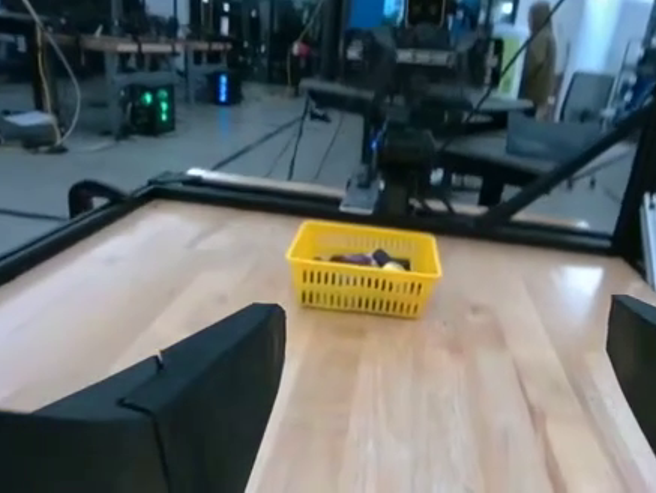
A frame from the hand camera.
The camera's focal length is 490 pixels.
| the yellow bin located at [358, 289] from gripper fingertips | 14.7 inches |
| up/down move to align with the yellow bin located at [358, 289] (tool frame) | down by 6.5 inches |
